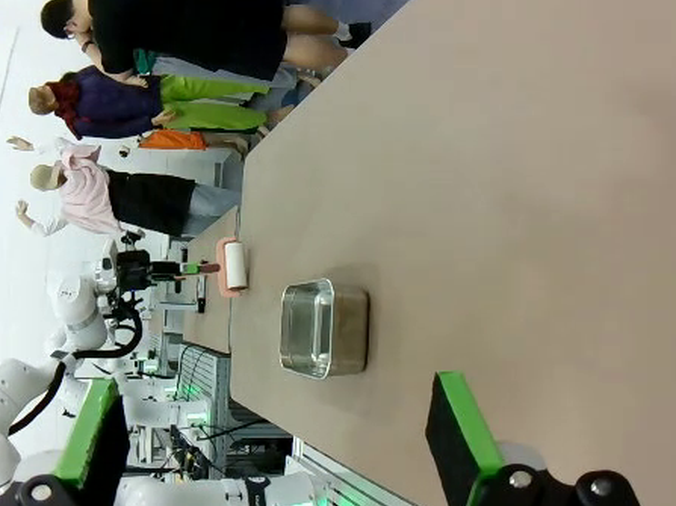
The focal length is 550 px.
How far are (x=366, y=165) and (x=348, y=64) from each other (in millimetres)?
193

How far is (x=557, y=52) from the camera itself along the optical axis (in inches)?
16.77

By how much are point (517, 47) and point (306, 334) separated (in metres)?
0.501

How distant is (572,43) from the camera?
1.341ft

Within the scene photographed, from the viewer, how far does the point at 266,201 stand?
1.122 metres

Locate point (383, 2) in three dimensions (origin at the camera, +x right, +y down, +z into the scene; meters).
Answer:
(0.249, -1.266, 2.584)

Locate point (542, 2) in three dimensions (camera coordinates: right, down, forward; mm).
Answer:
(189, -224, 439)

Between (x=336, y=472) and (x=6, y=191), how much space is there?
14.377 feet

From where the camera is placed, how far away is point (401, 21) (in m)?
0.673

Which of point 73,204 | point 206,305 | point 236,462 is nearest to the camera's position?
point 236,462

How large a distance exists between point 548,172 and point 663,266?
139 millimetres

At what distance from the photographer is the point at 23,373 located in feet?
3.094

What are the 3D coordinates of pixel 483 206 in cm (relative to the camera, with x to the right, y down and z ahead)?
(13.8, -4.4, 50.8)

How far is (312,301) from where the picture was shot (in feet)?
2.541

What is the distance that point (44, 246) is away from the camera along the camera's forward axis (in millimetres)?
4288

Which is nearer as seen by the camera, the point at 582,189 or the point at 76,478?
the point at 76,478

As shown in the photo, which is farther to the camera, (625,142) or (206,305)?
(206,305)

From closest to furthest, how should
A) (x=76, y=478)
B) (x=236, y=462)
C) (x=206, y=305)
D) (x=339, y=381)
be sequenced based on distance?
(x=76, y=478), (x=339, y=381), (x=236, y=462), (x=206, y=305)

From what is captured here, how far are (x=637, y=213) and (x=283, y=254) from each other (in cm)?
72.2

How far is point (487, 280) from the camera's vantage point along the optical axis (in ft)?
1.615

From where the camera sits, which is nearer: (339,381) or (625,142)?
(625,142)

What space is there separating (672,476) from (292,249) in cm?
74.6

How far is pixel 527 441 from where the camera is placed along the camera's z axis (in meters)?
0.416
